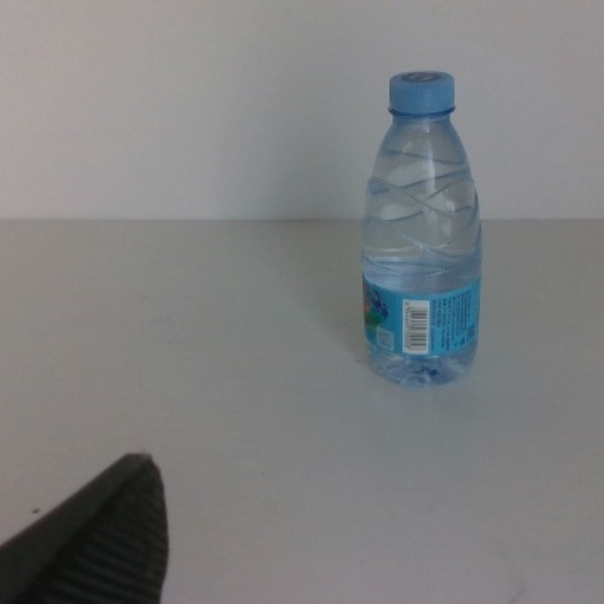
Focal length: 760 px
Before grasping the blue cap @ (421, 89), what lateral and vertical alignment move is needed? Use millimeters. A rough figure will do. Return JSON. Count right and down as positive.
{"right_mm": 23, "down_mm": -45}
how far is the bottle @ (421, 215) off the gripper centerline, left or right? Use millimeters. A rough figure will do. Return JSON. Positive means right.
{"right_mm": 25}
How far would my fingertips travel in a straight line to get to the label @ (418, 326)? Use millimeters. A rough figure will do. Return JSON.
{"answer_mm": 269}
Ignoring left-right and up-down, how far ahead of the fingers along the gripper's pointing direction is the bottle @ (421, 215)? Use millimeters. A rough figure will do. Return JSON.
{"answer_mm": 256}
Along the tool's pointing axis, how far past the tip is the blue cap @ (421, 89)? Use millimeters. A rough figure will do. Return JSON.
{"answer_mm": 259}
